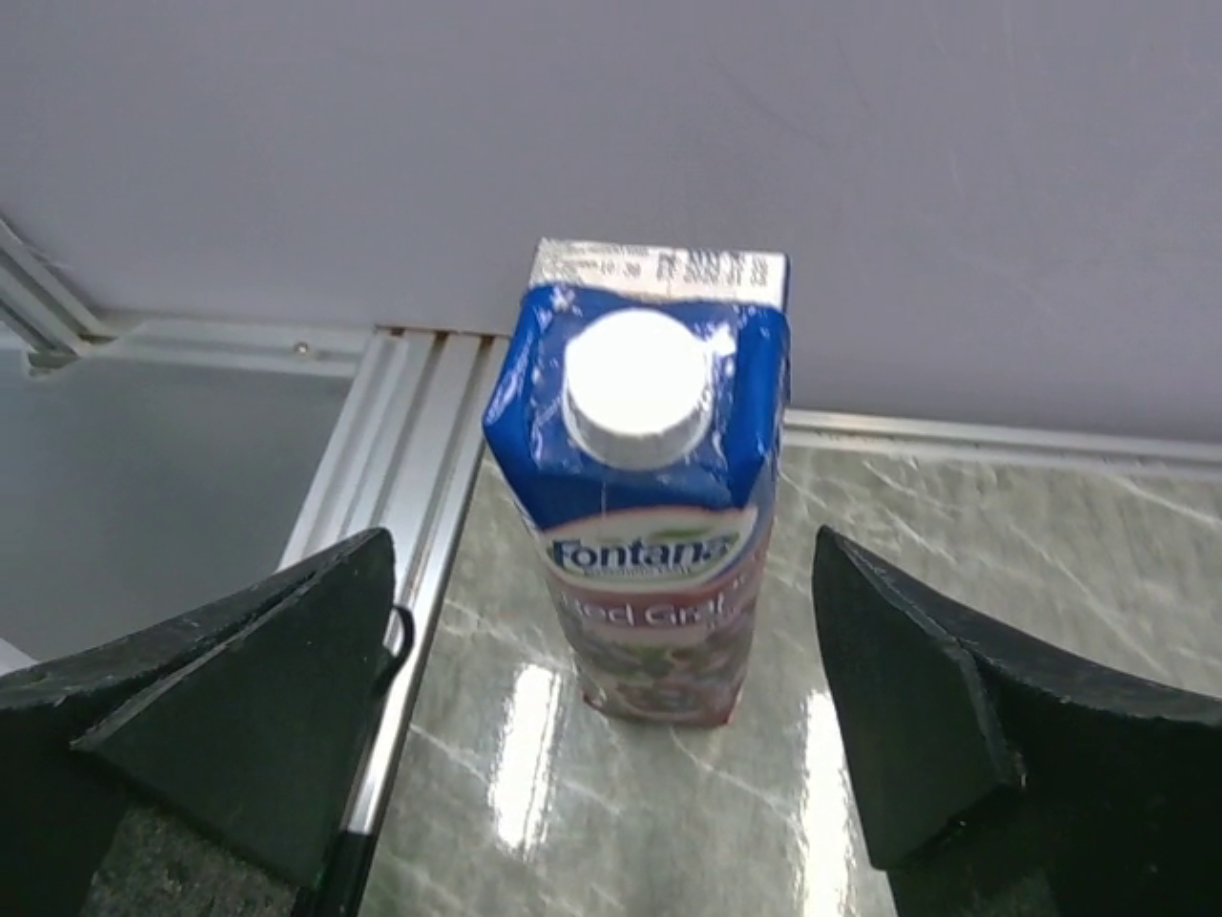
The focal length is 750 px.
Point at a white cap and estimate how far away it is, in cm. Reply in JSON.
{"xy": [638, 371], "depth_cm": 15.2}
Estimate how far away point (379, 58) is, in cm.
31.1
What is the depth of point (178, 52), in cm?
32.6
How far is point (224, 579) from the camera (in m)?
0.395
